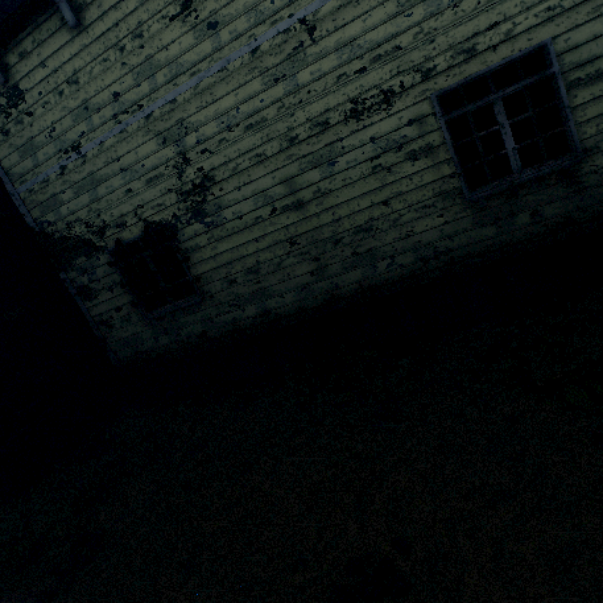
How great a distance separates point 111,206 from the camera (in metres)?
7.25

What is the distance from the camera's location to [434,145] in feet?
18.9

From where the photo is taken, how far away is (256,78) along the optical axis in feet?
19.3

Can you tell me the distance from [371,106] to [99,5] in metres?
4.33

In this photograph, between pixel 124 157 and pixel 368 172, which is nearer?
pixel 368 172

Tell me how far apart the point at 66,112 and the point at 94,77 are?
0.84m

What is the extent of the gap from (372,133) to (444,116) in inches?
37.1

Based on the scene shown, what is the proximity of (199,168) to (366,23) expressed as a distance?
3138 mm

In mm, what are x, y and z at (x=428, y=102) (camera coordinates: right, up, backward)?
(1674, 2687, -5577)

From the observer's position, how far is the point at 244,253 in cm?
706

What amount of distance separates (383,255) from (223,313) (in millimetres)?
3034

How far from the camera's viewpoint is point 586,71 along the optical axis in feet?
16.8

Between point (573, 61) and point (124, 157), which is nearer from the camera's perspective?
point (573, 61)

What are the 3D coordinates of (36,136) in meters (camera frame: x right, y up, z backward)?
(-4.67, 2.95, -7.00)

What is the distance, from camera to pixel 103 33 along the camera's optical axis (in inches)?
238

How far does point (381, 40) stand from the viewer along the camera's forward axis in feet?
17.6

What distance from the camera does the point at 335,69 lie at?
5619 mm

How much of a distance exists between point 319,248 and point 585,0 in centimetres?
435

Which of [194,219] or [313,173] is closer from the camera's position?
[313,173]

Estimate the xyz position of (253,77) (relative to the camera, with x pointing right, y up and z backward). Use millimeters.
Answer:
(-688, 3267, -5865)

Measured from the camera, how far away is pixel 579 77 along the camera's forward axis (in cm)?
515
